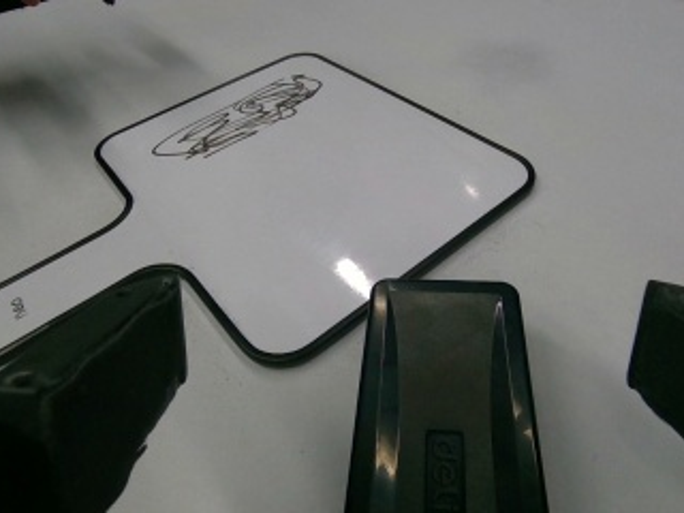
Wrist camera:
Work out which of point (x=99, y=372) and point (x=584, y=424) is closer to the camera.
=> The nearer one is point (x=99, y=372).
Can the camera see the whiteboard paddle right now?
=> yes
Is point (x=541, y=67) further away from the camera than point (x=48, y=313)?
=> yes
